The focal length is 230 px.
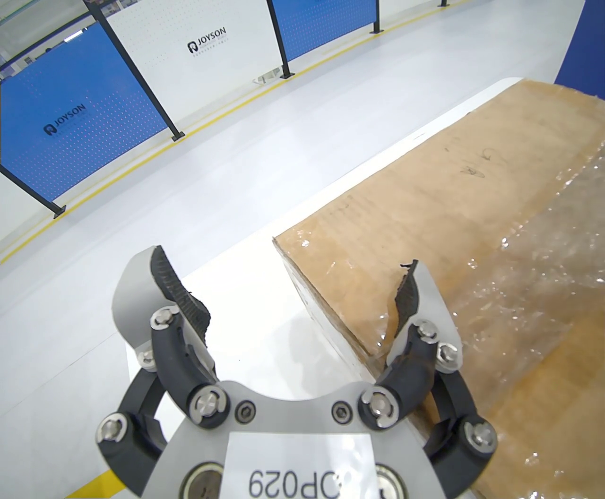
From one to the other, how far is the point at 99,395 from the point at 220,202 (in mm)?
1213

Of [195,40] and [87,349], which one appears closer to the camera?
[87,349]

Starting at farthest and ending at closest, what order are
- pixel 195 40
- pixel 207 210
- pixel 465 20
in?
pixel 465 20 > pixel 195 40 > pixel 207 210

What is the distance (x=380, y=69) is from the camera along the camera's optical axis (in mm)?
2155

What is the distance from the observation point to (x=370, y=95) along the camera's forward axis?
1.901m

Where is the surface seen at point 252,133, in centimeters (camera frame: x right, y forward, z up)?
(-35.7, 199.5, 108.0)

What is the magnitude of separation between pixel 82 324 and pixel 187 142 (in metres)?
1.815

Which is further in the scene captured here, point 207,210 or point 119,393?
point 207,210

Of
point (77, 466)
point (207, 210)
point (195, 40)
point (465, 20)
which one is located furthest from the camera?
point (465, 20)

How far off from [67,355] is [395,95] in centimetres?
285.7

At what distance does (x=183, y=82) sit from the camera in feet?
6.773

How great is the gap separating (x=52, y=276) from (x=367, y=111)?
2.698 meters

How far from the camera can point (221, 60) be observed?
211.8cm

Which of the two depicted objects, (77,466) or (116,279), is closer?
(77,466)

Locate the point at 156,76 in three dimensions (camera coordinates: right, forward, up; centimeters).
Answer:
(-122.5, 192.6, 160.1)

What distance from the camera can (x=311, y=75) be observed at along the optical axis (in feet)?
7.941

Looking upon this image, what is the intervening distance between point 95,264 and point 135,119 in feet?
4.747

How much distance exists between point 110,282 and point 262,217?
3.384ft

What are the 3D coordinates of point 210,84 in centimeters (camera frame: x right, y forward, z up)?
(-82.9, 219.4, 169.9)

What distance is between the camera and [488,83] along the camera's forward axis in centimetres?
164.2

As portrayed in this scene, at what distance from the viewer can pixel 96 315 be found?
123.8 centimetres

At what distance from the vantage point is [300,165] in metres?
1.562

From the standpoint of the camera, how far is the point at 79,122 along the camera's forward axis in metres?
1.818
